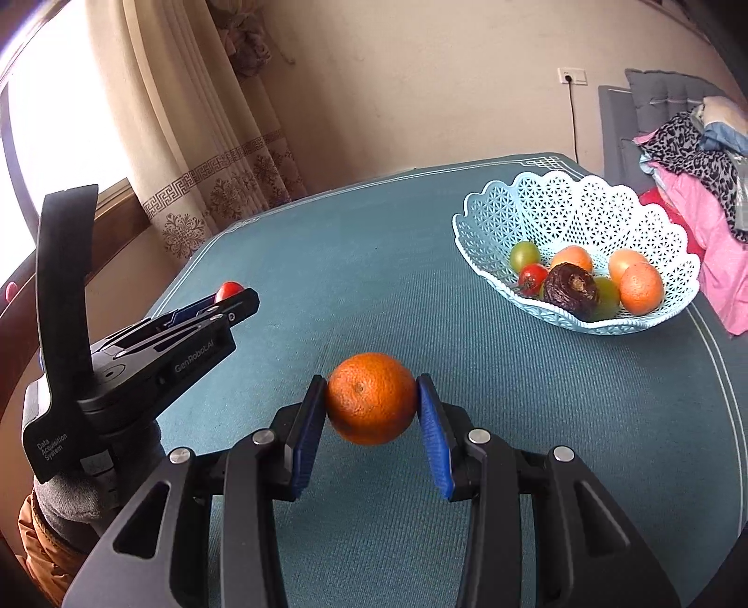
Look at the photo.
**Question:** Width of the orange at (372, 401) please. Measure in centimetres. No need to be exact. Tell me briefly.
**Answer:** The true width of the orange at (372, 401) is 3 centimetres.

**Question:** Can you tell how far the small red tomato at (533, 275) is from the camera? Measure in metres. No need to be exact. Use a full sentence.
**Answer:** Measured from the camera, the small red tomato at (533, 275) is 0.19 metres away.

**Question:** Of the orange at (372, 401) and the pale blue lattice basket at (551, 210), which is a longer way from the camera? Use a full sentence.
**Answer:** In this photo, of the orange at (372, 401) and the pale blue lattice basket at (551, 210), the more distant one is the pale blue lattice basket.

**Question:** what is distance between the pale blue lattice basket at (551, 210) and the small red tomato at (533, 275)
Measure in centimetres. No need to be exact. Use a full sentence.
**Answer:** The straight-line distance between the pale blue lattice basket at (551, 210) and the small red tomato at (533, 275) is 12 centimetres.

